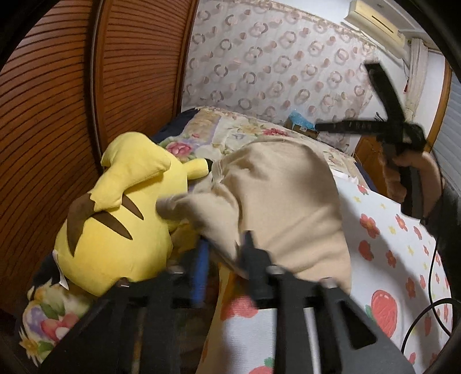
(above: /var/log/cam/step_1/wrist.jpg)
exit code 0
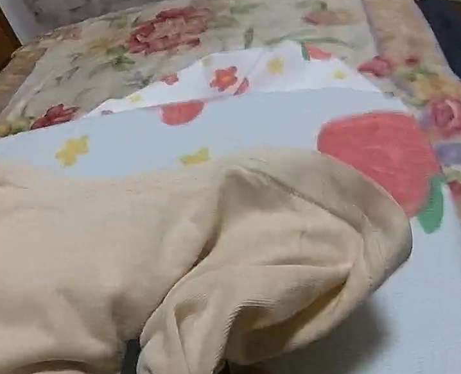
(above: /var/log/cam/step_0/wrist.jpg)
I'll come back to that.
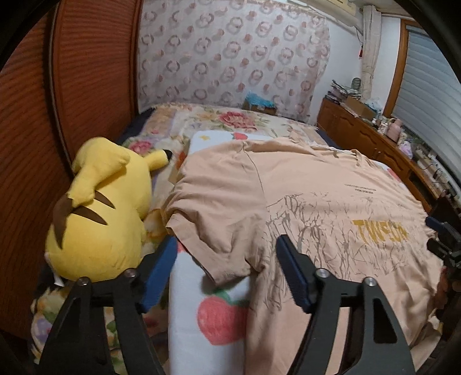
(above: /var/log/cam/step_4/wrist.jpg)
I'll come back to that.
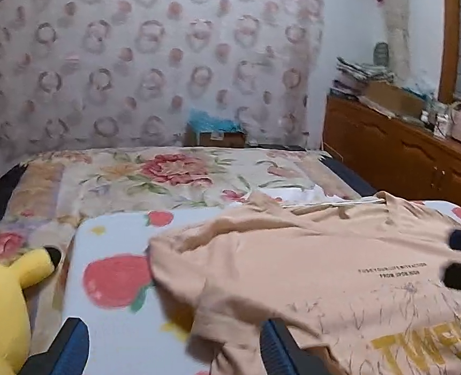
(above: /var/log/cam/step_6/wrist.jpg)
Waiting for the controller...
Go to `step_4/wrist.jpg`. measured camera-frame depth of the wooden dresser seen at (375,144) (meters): 1.08
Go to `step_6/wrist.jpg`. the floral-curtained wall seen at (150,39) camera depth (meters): 1.73
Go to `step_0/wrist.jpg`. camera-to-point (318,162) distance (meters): 0.13
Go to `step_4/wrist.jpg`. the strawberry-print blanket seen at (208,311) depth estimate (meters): 0.12
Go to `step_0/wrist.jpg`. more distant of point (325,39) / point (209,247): point (325,39)
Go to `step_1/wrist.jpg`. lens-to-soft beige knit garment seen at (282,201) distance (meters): 0.16
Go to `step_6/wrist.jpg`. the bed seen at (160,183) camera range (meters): 1.06
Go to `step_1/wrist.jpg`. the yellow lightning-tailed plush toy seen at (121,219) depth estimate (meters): 0.24
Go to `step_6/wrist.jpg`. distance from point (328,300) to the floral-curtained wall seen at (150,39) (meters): 1.83
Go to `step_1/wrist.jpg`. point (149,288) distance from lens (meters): 0.06
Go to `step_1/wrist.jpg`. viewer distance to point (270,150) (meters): 0.21
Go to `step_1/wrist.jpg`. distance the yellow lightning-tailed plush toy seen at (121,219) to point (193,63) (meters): 1.85
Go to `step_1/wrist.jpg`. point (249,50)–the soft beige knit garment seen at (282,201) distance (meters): 1.82
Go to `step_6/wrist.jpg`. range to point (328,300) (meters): 0.26
